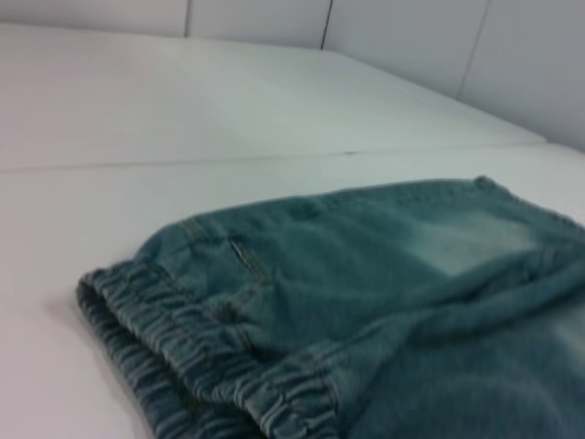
(1) How far from the camera would you say the point at (x=190, y=355) is?
Solution: roughly 282 millimetres
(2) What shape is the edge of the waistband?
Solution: Wavy and ruffled
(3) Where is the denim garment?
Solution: The denim garment is lying on the white surface.
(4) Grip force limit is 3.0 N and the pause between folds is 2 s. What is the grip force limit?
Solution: 3.0 N
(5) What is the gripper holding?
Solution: Nothing that can be seen; no gripper is in view.
